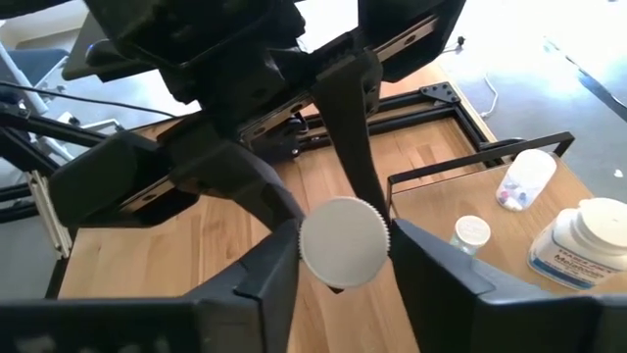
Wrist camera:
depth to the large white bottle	0.221 m
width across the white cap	0.028 m
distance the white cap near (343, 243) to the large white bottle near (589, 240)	0.222 m
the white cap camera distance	0.099 m
